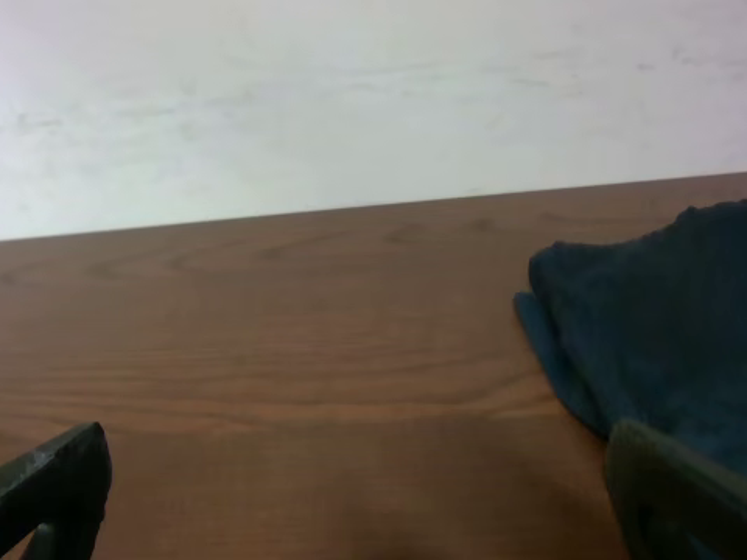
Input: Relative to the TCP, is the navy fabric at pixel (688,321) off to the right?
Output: Yes
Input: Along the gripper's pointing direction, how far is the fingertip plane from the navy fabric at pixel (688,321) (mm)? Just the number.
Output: 213
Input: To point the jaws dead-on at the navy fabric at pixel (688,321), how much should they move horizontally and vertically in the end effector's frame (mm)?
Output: right: 215, down: 89
